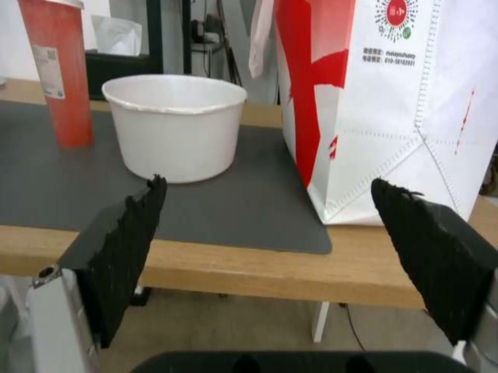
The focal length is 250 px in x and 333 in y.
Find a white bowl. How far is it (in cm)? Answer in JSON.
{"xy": [177, 120], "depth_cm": 32.8}
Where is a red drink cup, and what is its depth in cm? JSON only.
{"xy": [52, 21], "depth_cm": 36.7}
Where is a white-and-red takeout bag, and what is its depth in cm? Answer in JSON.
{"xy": [389, 81], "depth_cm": 27.8}
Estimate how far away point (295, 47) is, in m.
0.34
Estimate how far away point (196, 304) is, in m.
1.26
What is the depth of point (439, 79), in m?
0.28
